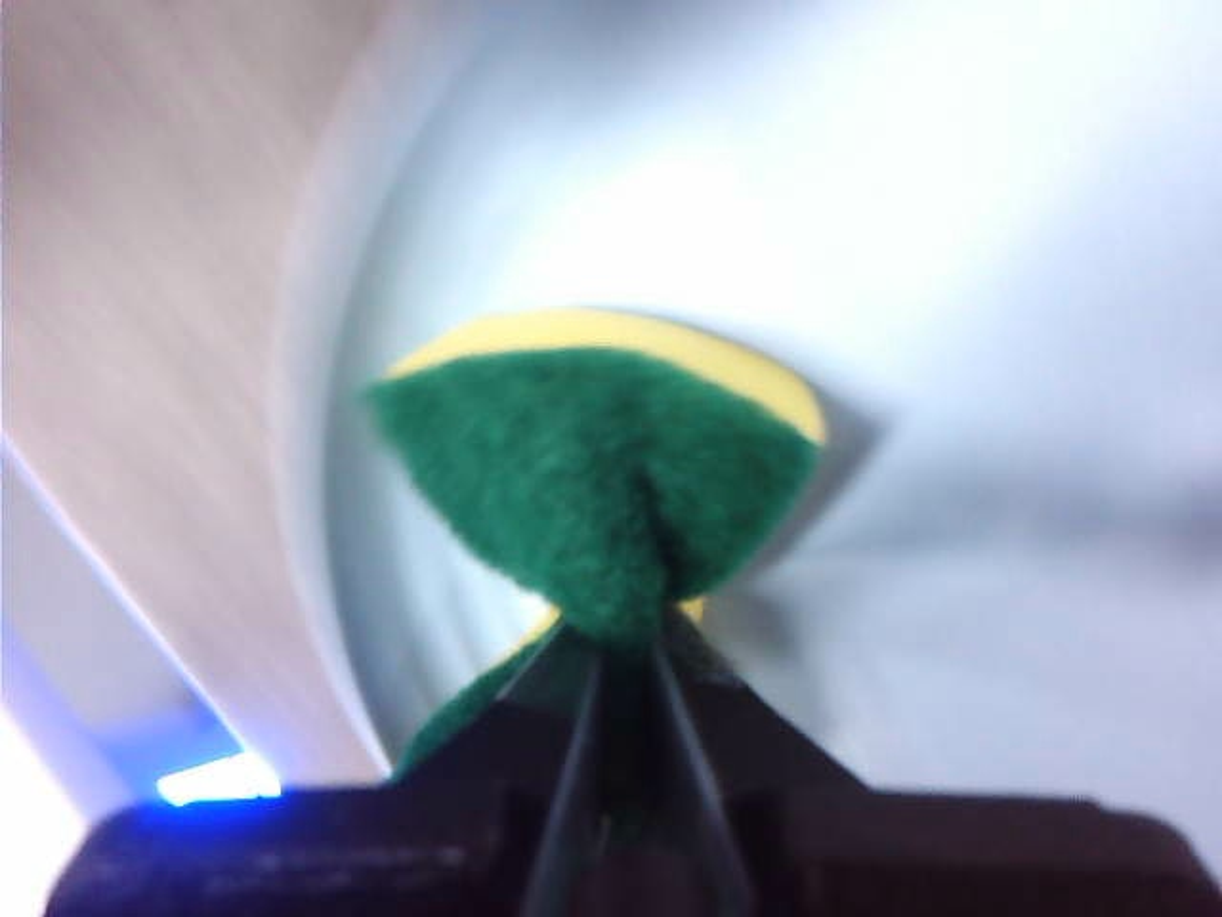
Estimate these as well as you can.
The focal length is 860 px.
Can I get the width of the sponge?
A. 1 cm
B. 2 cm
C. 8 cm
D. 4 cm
C

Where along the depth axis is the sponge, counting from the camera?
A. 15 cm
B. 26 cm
A

